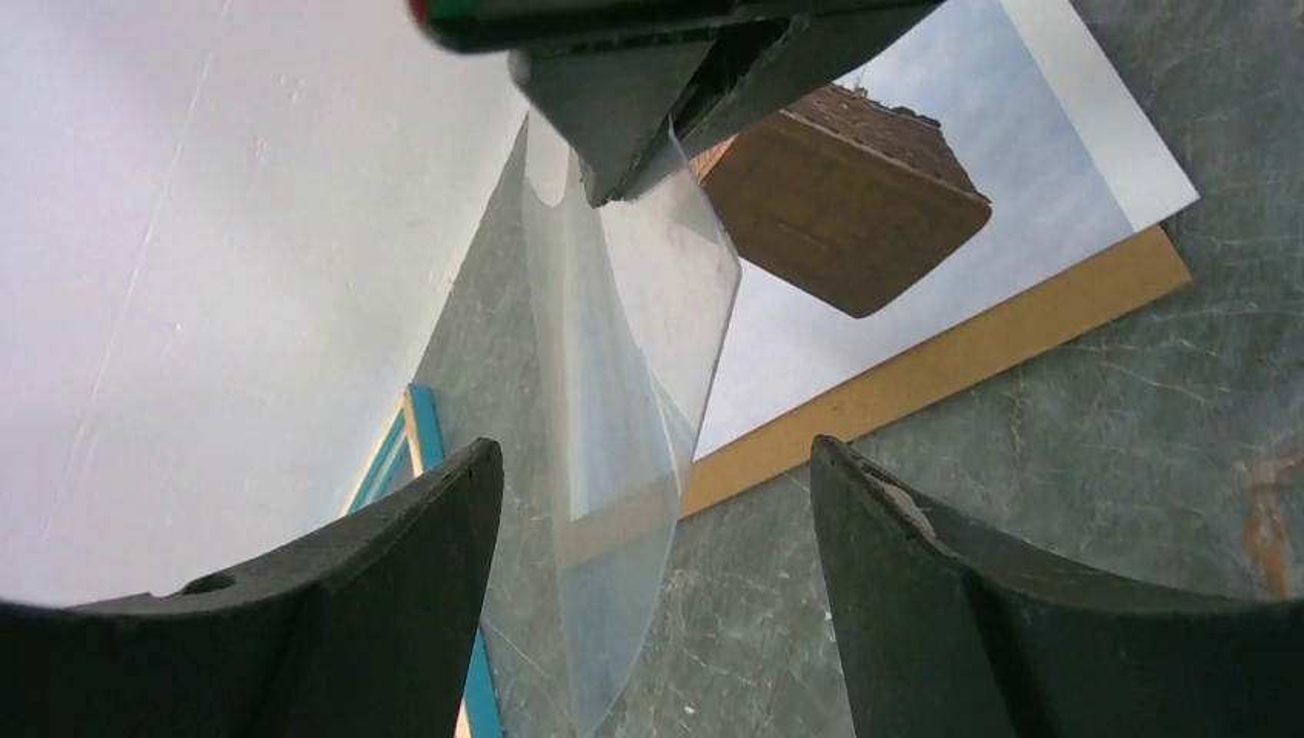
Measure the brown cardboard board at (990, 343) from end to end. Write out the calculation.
Actual size: about 19.8 cm
Edges: (685, 496), (1175, 252)
Size in the image = sqrt((1175 - 685)^2 + (496 - 252)^2) = 547 px
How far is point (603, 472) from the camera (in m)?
0.356
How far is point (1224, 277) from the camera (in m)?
0.171
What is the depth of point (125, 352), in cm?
56.1
